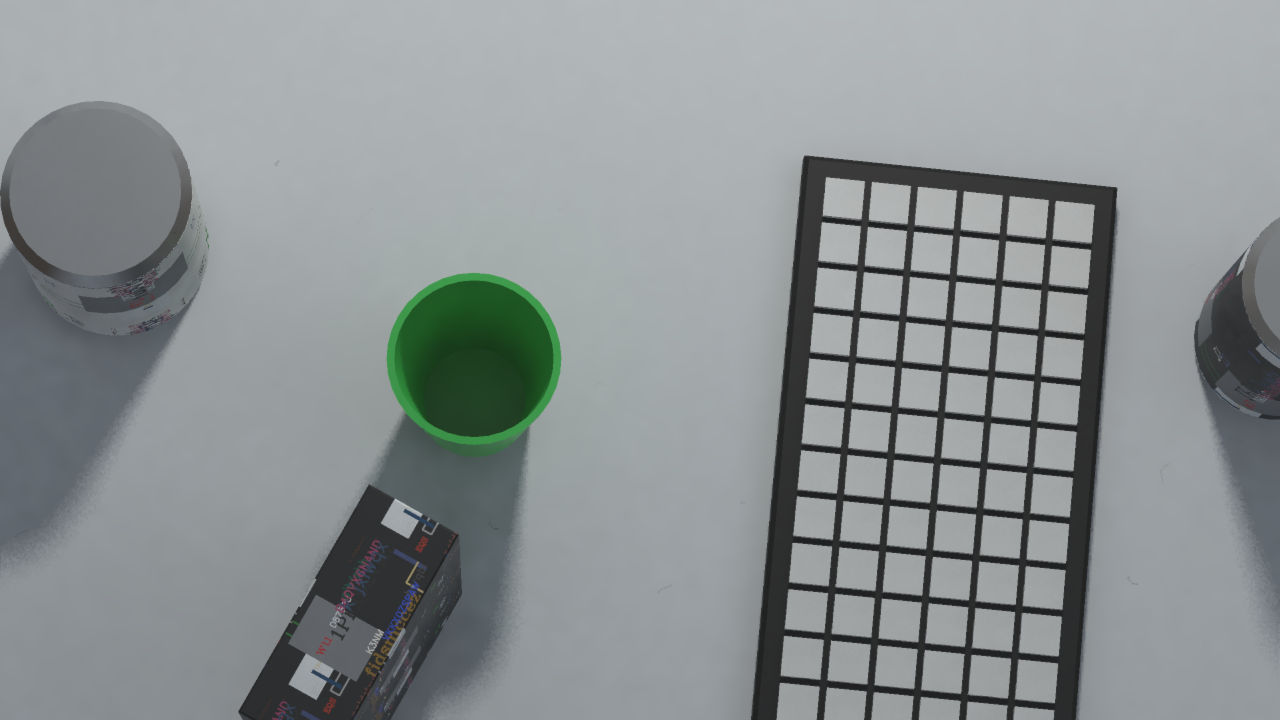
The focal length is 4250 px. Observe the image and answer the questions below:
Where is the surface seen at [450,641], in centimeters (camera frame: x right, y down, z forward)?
(-7.7, 11.4, 172.4)

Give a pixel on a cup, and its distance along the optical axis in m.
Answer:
(474, 362), 1.740 m

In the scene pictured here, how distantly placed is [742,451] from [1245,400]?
0.205 meters

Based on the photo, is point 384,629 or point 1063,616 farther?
point 1063,616

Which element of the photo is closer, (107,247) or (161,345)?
(107,247)

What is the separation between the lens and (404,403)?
1.643m

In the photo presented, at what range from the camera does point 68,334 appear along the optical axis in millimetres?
1740

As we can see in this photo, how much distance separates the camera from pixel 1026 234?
1.744 m

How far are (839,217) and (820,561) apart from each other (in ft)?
0.468

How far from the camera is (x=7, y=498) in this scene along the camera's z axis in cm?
172.8

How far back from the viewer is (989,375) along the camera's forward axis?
1.737m

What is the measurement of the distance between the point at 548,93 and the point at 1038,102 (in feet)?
0.670

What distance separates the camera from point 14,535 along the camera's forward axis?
5.660ft

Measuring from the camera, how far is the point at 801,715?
170.6cm

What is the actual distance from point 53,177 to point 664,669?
318 millimetres

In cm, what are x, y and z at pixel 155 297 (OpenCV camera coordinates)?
(-19.2, -2.5, 168.6)

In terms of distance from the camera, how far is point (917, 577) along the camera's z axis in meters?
1.718

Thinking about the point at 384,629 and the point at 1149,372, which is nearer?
the point at 384,629
